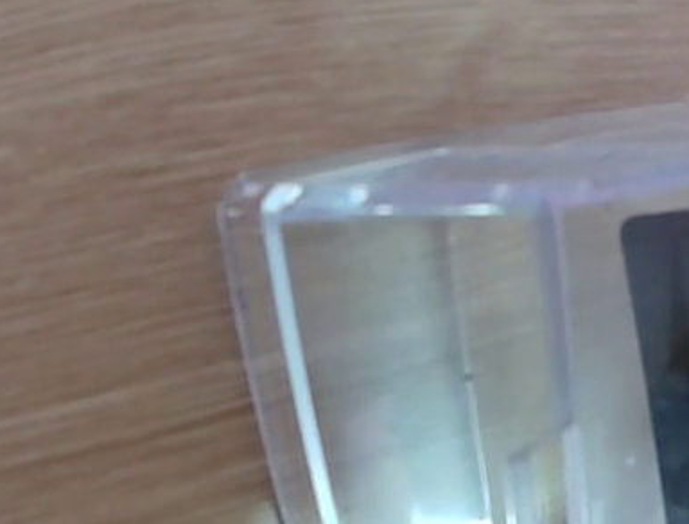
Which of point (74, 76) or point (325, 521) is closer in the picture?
point (74, 76)

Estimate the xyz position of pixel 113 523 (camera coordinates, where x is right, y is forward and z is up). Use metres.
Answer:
(-0.033, 0.098, -0.036)

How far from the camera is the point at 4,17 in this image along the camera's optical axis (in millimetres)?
84

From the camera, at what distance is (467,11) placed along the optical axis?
0.11 meters

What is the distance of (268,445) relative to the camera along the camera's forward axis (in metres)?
0.11

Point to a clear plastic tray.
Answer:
(271, 313)

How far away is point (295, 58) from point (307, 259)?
28 millimetres

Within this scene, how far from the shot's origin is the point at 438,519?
0.12 meters

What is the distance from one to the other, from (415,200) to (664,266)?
35 millimetres

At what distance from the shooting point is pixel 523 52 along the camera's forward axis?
115 millimetres

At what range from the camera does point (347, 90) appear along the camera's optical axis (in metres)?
0.10

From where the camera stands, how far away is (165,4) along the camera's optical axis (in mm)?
93

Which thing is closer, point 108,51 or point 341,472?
point 108,51

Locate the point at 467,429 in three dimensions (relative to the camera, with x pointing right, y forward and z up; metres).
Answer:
(0.019, 0.119, -0.027)

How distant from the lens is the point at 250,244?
0.10 m

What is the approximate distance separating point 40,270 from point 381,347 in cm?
5.0
